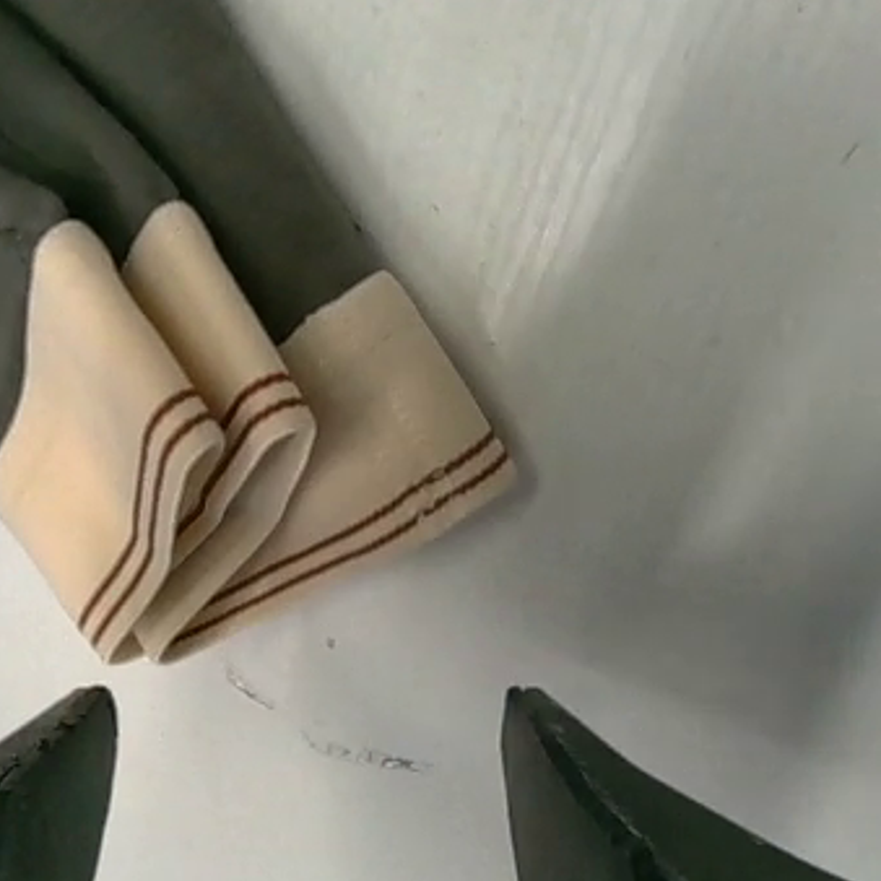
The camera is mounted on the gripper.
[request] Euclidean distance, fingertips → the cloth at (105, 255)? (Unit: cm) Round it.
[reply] It measures 7 centimeters.
